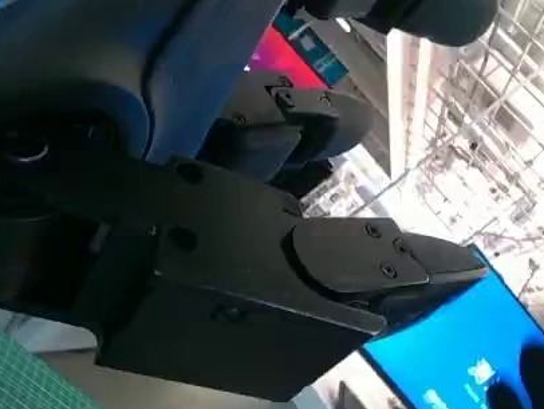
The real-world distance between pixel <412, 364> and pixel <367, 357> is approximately 3.7 in.
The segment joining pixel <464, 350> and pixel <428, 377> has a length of 3.8 in.
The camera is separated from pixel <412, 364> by 44.0 in.
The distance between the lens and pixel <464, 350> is 43.8 in.
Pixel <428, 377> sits 43.7 in from the camera.
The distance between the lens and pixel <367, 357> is 44.7 in.
